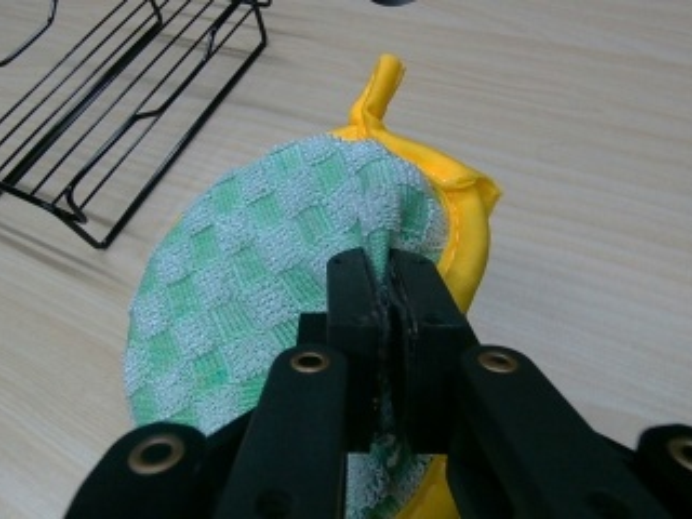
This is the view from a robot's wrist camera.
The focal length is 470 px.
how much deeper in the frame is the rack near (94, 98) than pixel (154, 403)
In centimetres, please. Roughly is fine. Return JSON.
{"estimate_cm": 22}

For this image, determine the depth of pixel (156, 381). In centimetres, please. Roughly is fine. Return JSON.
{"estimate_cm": 13}

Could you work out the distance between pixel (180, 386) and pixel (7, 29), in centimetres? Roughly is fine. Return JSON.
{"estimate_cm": 46}

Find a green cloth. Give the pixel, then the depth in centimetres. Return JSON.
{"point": [245, 293], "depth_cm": 13}

